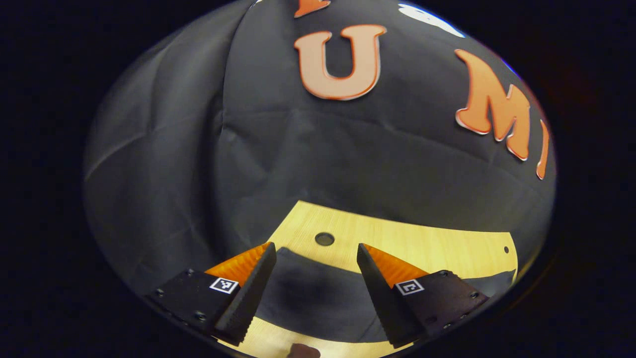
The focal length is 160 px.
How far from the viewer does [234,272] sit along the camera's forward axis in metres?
0.09

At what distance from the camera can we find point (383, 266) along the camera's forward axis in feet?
0.32

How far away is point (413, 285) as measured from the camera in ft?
0.20

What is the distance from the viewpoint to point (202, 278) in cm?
6.2

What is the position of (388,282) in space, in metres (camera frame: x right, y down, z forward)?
(0.046, 0.074, 0.077)

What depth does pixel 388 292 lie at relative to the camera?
67mm

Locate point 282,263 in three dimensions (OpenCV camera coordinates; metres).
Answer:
(-0.093, 0.240, 0.362)

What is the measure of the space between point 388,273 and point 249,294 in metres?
0.10

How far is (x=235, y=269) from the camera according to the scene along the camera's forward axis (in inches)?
3.50

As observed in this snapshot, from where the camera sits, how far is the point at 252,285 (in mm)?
76

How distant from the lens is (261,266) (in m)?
0.10

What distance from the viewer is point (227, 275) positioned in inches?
3.14

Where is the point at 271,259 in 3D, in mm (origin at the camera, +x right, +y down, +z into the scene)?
(-43, 80, 127)

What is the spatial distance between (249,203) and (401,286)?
63.6cm
